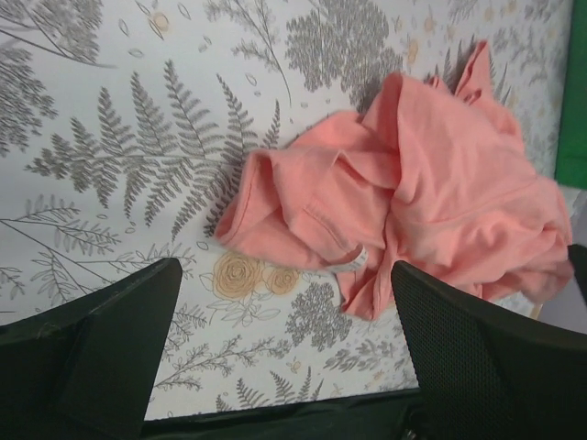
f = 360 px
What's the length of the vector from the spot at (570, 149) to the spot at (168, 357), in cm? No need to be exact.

Estimated: 56 cm.

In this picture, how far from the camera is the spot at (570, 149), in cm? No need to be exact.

48 cm or so.

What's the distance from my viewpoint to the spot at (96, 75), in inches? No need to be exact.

About 7 in from the camera.

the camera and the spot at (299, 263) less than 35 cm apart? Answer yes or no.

yes

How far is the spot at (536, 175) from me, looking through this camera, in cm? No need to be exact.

30 cm.

